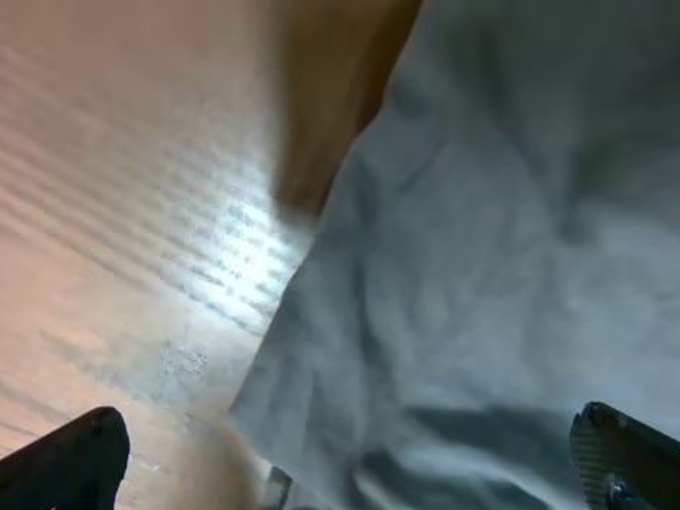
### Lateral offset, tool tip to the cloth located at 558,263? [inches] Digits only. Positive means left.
-2.7

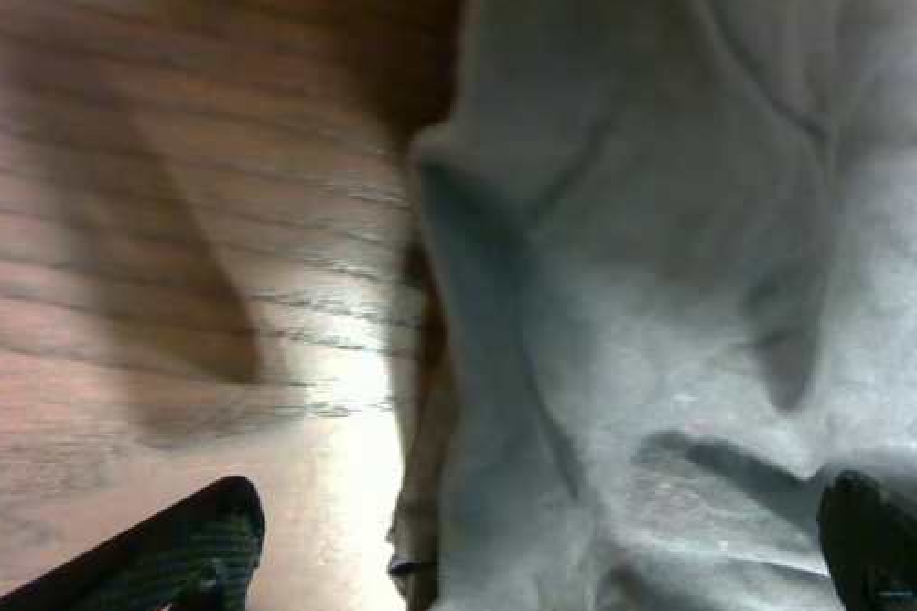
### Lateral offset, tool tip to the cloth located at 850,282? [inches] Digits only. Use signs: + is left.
-2.5

